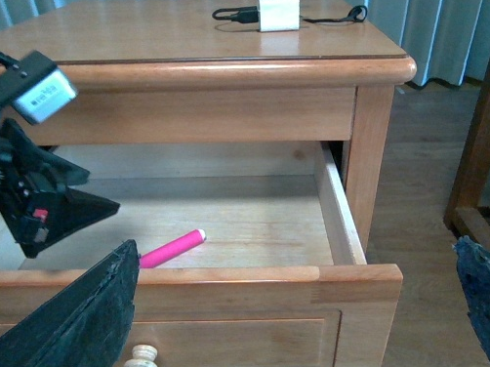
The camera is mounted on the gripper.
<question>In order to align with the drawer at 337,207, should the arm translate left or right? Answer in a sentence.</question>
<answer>I'd say right.</answer>
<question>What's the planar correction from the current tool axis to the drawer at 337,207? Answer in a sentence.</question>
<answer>The gripper should go 6.7 centimeters right and 15.8 centimeters down.</answer>
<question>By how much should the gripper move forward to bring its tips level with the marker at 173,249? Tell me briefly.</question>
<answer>Something like 23.8 centimeters.</answer>
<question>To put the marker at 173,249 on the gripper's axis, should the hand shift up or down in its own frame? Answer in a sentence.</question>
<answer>In the gripper's frame, pointing straight at the marker at 173,249 requires the gripper to move down.</answer>
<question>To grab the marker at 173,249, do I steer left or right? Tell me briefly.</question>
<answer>Hmm, left.</answer>
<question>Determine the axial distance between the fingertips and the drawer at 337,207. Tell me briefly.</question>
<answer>About 23.1 centimeters, forward only.</answer>
